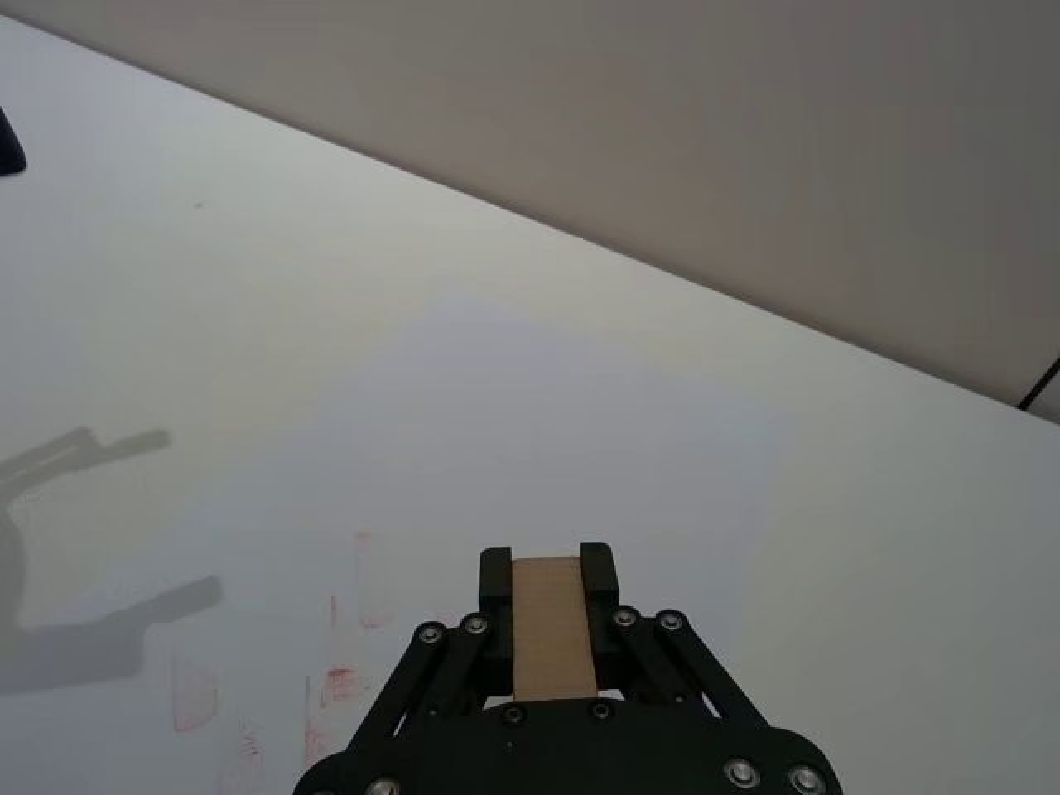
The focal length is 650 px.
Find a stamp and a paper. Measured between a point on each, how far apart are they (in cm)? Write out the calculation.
Stamp: pixel (552, 628), depth: about 15.4 cm
Paper: pixel (565, 431), depth: about 32.7 cm
Offset across the image: about 4.0 cm
Depth offset = 32.7 - 15.4 = 17.3 cm
Straight-line distance = sqrt(offset across the image^2 + depth offset^2) = sqrt(4.0^2 + 17.3^2) = 17.8 cm
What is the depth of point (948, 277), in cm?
37.4
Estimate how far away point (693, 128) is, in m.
0.395
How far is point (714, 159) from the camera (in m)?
0.400
